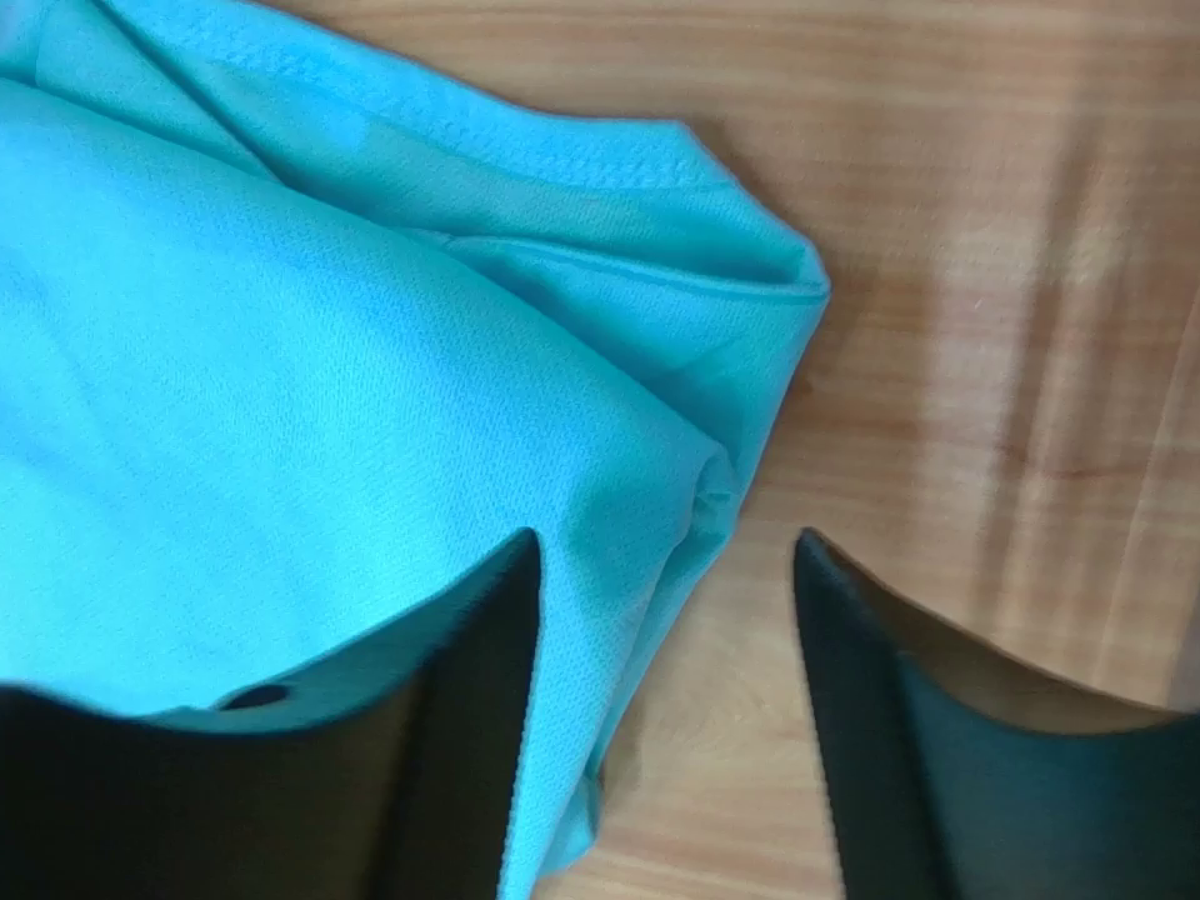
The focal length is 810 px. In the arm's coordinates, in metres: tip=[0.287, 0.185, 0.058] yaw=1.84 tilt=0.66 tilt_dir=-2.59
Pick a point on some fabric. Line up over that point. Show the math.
Fabric: at (338, 316)
Where the gripper would land: (691, 511)
Error right in the image ~ -0.075 m
Error up in the image ~ 0.039 m
Image right, in the arm's axes = (cos(yaw), sin(yaw)) = (cos(1.84), sin(1.84)) = (-0.266, 0.964)
Image up, in the arm's axes = (-sin(yaw), cos(yaw)) = (-0.964, -0.266)
Move = error right * image right + error up * image up = -0.075 * (-0.266, 0.964) + 0.039 * (-0.964, -0.266) = (-0.018, -0.083) m
New position = tip + move = (0.287, 0.185) + (-0.018, -0.083) = (0.269, 0.102) m
Distance to move = sqrt((-0.018)**2 + (-0.083)**2) = 0.085 m
Lined up before moving (within 0.02 m)? 0.085 >= 0.02, so no
